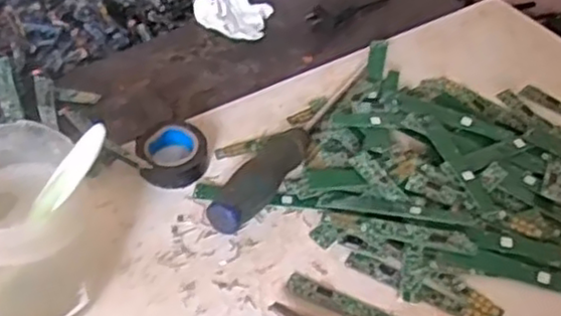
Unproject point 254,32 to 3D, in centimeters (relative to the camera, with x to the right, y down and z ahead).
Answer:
(-2.4, -11.3, 64.0)

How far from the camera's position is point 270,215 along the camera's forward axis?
0.49 m

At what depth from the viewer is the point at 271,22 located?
2.147ft

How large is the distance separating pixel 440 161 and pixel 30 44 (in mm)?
933

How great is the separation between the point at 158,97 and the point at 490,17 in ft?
1.00

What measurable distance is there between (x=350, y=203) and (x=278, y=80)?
0.515 ft

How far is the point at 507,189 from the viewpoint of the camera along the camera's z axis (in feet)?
1.63

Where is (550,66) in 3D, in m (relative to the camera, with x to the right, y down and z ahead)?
(0.227, -0.077, 0.615)

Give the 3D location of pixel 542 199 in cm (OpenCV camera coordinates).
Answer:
(17.8, 2.9, 49.5)

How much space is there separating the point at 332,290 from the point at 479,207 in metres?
0.12

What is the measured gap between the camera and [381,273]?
456mm

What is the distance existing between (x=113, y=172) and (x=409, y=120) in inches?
8.81

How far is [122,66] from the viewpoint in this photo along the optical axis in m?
0.61

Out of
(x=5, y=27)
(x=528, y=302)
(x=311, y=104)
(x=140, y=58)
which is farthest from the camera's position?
(x=5, y=27)

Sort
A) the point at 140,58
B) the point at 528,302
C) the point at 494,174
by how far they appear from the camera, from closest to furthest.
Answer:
the point at 528,302 → the point at 494,174 → the point at 140,58

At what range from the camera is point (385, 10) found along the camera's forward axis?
0.68m

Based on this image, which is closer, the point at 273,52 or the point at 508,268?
the point at 508,268

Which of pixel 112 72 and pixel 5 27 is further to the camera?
pixel 5 27

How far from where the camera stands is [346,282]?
45.3cm

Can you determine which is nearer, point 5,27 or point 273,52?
point 273,52

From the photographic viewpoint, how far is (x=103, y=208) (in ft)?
1.56

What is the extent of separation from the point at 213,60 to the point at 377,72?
0.464ft

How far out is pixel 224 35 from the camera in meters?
0.63
